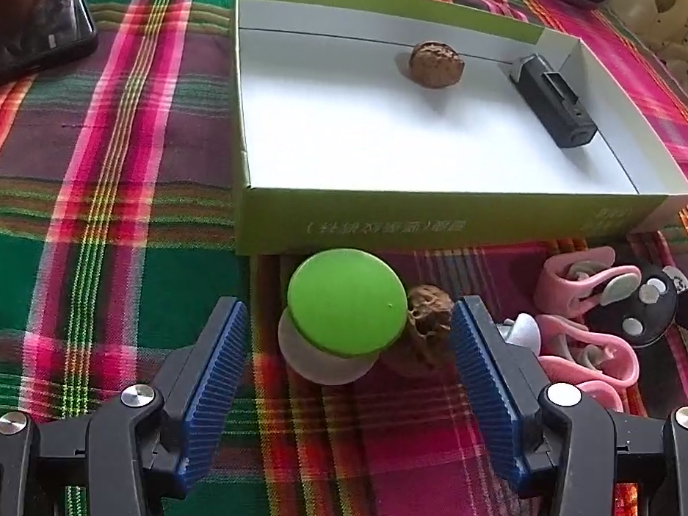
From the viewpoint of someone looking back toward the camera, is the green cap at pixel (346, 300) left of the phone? yes
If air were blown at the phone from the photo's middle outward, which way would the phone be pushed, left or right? left
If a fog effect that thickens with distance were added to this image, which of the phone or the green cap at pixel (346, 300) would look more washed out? the phone
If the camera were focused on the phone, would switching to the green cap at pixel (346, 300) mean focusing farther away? no
